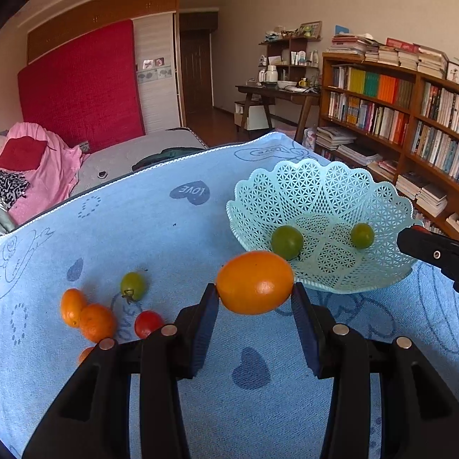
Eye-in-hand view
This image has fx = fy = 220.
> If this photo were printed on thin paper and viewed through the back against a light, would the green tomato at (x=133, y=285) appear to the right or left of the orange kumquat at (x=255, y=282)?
right
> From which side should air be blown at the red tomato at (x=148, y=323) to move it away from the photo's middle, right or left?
right
